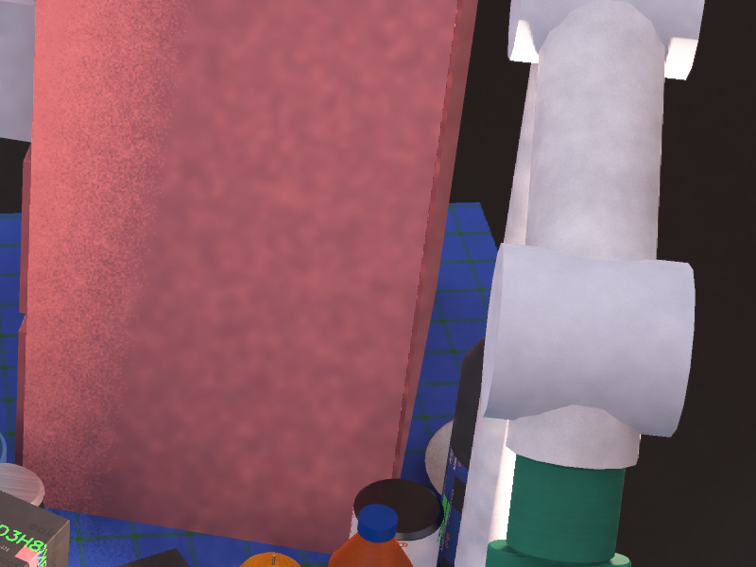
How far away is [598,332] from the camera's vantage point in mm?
1544

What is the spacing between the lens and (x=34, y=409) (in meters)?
2.197

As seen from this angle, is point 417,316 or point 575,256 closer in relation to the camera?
point 575,256

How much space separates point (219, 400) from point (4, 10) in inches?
14.80

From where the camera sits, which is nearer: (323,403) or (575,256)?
(575,256)

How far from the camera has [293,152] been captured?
2.013m

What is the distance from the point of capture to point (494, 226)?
387.0cm

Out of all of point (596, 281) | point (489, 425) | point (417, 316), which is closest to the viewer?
point (596, 281)

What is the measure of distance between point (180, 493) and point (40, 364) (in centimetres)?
16.8

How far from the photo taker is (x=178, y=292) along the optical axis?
2.106 meters

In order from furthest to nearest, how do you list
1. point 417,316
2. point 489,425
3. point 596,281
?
point 417,316
point 489,425
point 596,281

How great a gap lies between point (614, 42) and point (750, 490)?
6.187 ft

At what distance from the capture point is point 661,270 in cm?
157.2

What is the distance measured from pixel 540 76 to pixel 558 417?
0.233 meters

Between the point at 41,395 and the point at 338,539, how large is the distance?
279mm

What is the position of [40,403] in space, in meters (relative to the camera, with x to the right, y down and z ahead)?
(-0.280, 0.099, 2.192)

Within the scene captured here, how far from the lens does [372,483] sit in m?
2.160

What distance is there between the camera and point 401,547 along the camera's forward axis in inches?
80.61

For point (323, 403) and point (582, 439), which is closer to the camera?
point (582, 439)

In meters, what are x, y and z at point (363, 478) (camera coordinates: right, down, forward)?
(-0.012, 0.162, 2.194)

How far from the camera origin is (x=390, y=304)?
2086 millimetres

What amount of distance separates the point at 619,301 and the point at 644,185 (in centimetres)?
9.4

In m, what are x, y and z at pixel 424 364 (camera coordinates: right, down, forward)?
(0.044, 0.075, 2.470)
